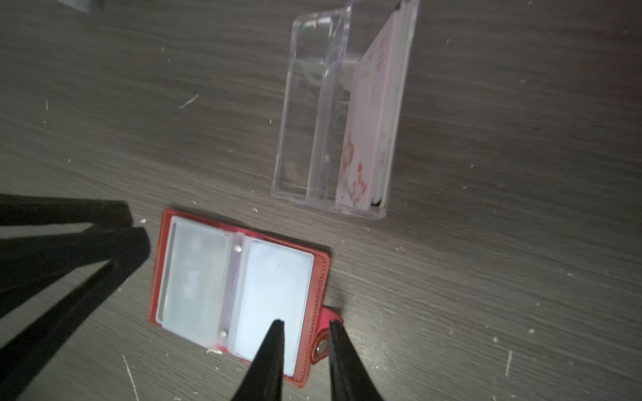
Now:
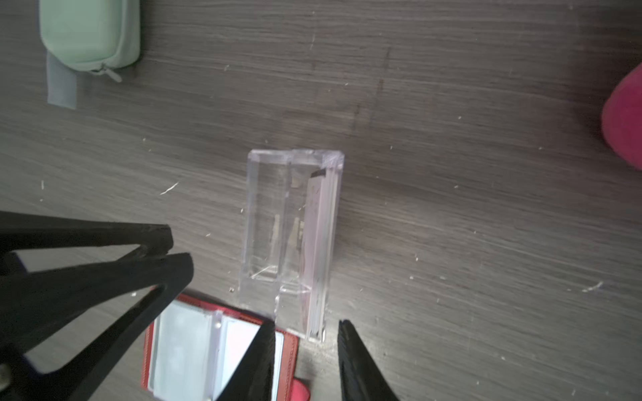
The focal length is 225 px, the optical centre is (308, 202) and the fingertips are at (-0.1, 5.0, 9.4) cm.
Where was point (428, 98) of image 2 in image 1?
out of view
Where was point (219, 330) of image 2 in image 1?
[240, 253]
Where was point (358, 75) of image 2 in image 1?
out of view
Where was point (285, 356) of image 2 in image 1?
[314, 280]
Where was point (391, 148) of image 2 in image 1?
[447, 41]
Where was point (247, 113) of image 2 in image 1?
[283, 11]
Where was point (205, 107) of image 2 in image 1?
[234, 7]
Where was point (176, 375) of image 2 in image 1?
[189, 304]
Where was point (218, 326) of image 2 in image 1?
[239, 249]
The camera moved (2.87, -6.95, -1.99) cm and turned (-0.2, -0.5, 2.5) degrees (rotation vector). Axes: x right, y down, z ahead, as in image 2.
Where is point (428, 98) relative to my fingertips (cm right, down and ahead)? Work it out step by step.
In image 1: out of view, so can't triangulate
Depth ≈ 16.7 cm
Right of the camera ≈ 9.0 cm
Down from the camera ≈ -7.3 cm
From the fingertips = (right, down, depth) − fingertips = (9.0, -7.3, 16.7) − (-0.1, 5.0, 9.4) = (9.1, -12.3, 7.3) cm
Between the fingers? no
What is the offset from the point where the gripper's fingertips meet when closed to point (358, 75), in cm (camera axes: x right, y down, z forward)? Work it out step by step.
In image 1: out of view, so can't triangulate
Depth ≈ 17.8 cm
Right of the camera ≈ 4.0 cm
Down from the camera ≈ -9.5 cm
From the fingertips = (right, down, depth) − fingertips = (4.0, -9.5, 17.8) − (-0.1, 5.0, 9.4) = (4.1, -14.5, 8.4) cm
Between the fingers? no
